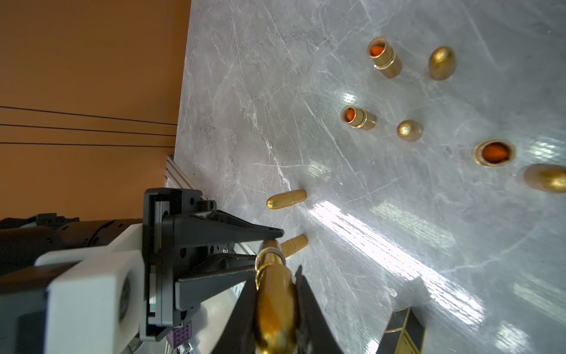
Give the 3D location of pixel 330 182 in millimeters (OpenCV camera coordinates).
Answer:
(74, 12, 273)

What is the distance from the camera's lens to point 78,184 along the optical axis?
0.536 m

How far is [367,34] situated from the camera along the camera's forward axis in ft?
0.757

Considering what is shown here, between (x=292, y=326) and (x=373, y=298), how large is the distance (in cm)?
22.6

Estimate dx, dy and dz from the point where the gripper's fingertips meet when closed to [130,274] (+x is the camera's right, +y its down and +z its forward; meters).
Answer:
(-0.072, -0.005, 0.001)

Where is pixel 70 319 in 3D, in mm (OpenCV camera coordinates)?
(-72, 48, 69)

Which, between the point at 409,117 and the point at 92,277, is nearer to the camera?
the point at 92,277

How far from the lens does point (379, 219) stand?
23.4cm

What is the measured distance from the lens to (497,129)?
0.167 m

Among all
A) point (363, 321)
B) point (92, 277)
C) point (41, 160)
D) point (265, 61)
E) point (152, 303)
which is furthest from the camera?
point (41, 160)

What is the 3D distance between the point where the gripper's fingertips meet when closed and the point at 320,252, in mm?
213

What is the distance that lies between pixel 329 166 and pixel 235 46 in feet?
0.981

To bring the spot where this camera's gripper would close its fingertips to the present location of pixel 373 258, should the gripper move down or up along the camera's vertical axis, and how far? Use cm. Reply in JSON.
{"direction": "down", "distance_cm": 4.6}

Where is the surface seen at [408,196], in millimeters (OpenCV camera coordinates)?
(141, 23, 213)

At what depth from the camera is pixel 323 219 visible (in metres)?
0.284

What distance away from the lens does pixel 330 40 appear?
261 millimetres

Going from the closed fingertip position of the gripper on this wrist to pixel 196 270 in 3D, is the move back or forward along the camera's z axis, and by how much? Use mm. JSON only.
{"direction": "forward", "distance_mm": 57}

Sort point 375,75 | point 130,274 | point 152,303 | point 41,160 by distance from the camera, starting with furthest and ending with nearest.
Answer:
point 41,160
point 375,75
point 152,303
point 130,274

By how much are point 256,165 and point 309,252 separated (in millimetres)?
170

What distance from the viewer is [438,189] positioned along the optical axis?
7.68 inches

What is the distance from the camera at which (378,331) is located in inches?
9.50

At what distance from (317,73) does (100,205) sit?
2.297 feet

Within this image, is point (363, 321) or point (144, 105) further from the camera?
point (144, 105)

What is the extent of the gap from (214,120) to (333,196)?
324 mm

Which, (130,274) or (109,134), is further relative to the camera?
(109,134)

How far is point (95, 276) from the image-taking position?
0.077 meters

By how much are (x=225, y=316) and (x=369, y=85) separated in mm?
554
